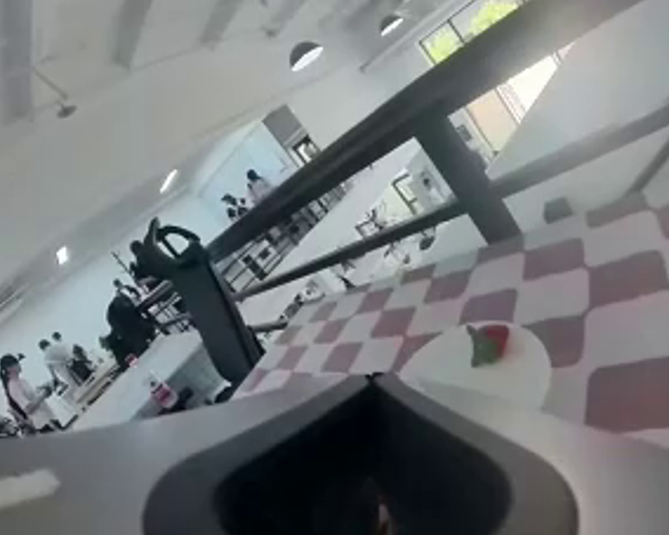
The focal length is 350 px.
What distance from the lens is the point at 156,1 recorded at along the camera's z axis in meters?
3.54

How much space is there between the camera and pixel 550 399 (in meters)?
0.31

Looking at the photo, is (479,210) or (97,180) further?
(97,180)

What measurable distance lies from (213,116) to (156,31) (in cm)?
151.0

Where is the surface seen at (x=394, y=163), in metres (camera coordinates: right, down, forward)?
(1.212, -2.103, 6.963)

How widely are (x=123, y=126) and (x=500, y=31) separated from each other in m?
5.44

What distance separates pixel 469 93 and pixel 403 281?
0.40m

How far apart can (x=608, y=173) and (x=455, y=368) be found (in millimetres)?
2023

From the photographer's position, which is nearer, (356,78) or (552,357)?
(552,357)

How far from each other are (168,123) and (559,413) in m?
5.69

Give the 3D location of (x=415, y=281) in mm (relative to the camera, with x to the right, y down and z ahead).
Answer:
(161, 30, 701)

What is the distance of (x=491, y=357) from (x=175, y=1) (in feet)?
18.00

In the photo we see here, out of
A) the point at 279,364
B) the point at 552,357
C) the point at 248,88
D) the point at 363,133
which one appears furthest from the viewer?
the point at 248,88

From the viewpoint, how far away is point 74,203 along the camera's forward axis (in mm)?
4143

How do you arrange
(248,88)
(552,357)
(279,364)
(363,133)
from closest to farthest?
(552,357) < (363,133) < (279,364) < (248,88)

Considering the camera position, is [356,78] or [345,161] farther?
[356,78]

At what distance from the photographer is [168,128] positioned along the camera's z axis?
4.80 m

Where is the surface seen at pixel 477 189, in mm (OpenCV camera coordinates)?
(274, -146, 640)

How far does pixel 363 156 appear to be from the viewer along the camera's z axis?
0.70 meters

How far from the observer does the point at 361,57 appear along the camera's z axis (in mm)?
6410

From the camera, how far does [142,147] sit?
15.124 feet

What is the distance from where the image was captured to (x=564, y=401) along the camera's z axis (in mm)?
292

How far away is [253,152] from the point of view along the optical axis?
625.9 centimetres
